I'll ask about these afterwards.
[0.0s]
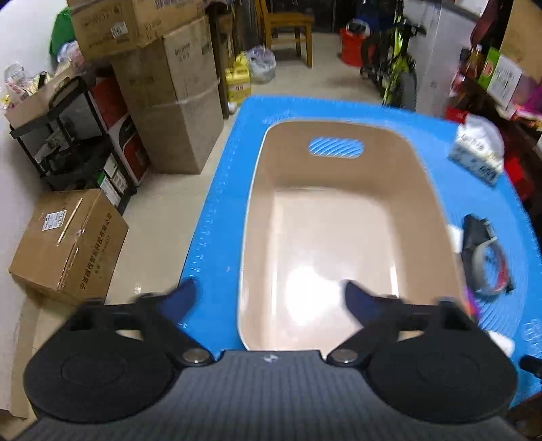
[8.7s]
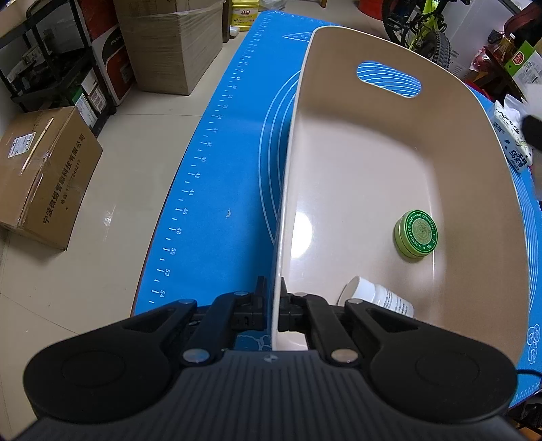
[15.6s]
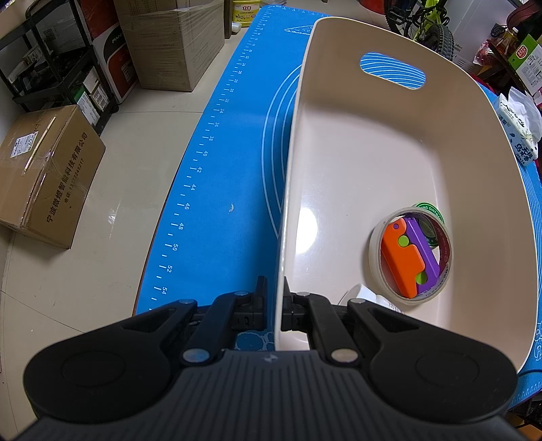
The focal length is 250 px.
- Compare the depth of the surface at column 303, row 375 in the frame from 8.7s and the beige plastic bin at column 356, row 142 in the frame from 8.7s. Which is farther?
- The beige plastic bin at column 356, row 142 in the frame from 8.7s is the farther one.
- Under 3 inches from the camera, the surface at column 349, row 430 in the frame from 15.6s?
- yes
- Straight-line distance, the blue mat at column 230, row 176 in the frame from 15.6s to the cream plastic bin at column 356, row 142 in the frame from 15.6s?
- I get 5.8 inches.
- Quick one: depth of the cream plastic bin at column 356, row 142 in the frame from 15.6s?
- Somewhere near 10.7 inches.
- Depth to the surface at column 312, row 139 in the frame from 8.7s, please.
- The depth is 10.9 inches.
